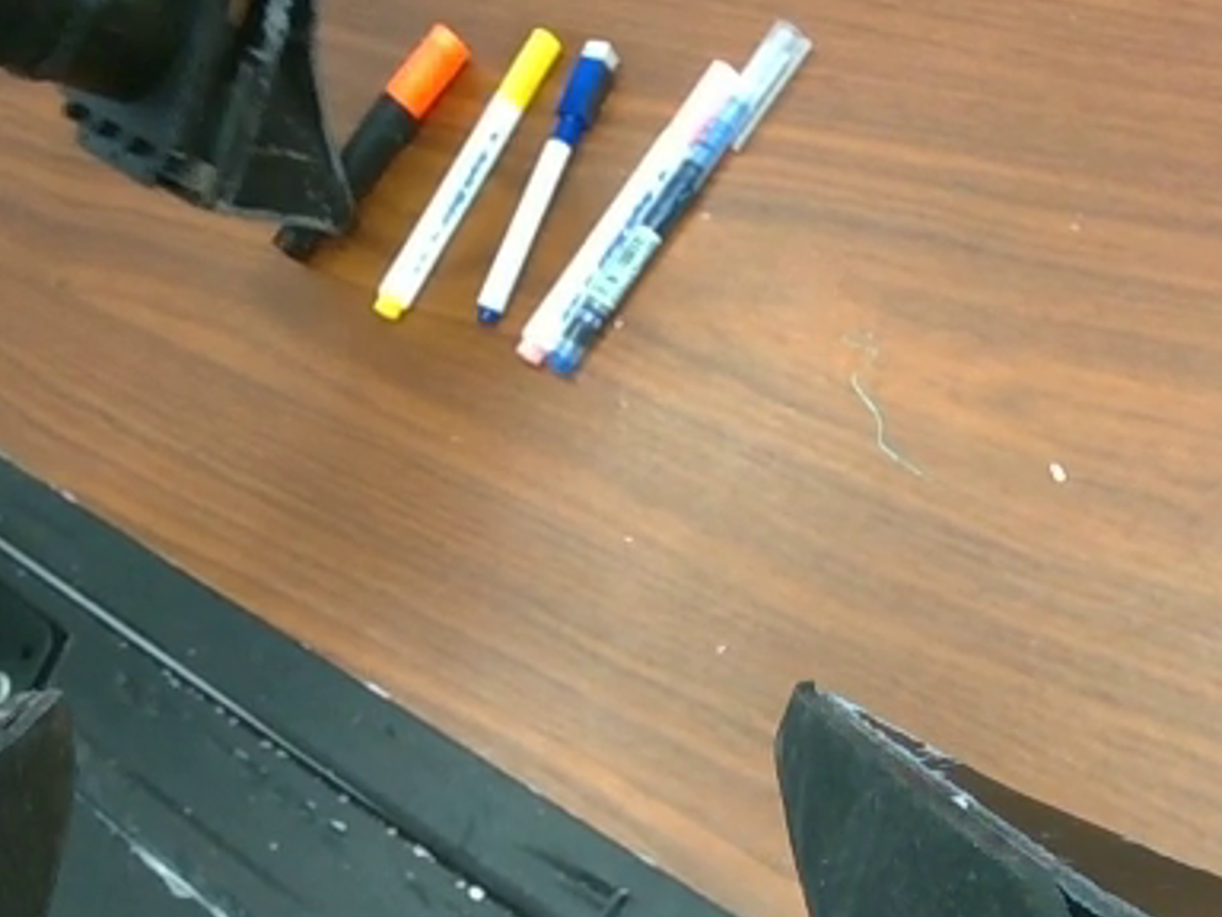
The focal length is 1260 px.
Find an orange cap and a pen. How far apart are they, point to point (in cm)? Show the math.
Orange cap: at (440, 58), depth ≈ 48.1 cm
Pen: at (539, 55), depth ≈ 47.1 cm
Difference in the image plane ≈ 3.7 cm
Depth difference = 48.1 - 47.1 = 1.0 cm
Total distance = √(difference in the image plane² + depth difference²) = √(3.7² + 1.0²) = 3.8 cm
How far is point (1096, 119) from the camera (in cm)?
38.2
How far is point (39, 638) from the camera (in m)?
0.522
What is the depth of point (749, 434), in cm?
41.1
